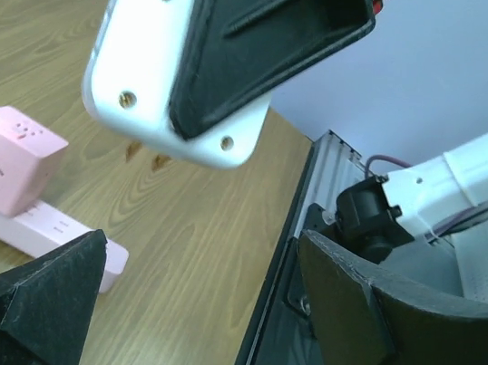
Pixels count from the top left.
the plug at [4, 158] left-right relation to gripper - Left
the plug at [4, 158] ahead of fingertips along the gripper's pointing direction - 0.10 metres
